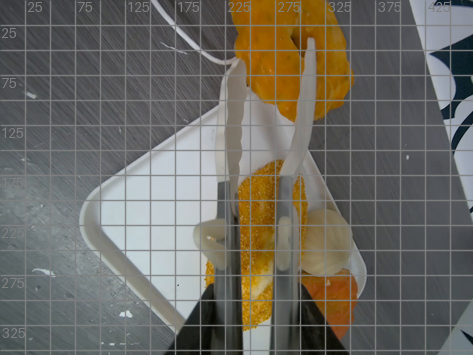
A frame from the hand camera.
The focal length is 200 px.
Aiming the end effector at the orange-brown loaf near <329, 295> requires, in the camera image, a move down.
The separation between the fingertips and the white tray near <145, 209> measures 14.2 centimetres.
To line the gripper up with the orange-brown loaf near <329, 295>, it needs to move 9.3 centimetres right.
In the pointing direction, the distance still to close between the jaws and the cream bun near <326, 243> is 10.6 centimetres.
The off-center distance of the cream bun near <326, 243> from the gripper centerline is 8.0 centimetres right.
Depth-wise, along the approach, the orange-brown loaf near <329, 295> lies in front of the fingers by 9.7 centimetres.
